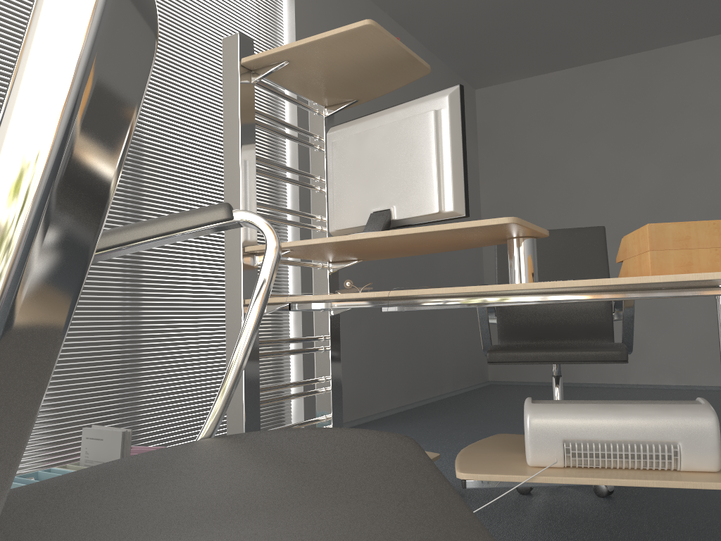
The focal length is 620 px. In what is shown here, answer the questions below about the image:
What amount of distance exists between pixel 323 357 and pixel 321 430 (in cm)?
167

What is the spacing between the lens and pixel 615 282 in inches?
52.7

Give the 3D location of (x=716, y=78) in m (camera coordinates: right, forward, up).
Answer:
(3.02, 5.30, 1.63)

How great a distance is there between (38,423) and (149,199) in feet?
3.40

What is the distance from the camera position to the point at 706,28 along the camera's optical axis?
5.19 metres

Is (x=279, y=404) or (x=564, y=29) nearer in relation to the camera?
(x=279, y=404)

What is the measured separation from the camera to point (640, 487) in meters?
2.35

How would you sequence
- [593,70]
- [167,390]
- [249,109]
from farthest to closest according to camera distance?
[593,70] → [167,390] → [249,109]

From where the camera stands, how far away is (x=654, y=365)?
5.43 meters

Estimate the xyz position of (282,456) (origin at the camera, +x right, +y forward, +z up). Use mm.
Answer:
(-62, 501, -150)

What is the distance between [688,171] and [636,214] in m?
0.54

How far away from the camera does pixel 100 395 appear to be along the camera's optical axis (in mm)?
2491

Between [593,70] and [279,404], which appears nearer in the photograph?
[279,404]

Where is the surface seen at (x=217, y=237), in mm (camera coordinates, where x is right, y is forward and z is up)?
(-714, 3126, 164)

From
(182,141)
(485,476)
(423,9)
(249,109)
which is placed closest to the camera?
(485,476)

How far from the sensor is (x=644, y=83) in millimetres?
5591

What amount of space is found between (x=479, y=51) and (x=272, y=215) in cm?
299

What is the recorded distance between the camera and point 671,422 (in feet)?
4.76

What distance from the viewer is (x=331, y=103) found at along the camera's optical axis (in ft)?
7.54

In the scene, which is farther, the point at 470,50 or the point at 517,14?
the point at 470,50

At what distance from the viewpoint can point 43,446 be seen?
227cm

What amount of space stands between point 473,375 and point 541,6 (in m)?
3.19

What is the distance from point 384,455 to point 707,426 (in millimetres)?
1213
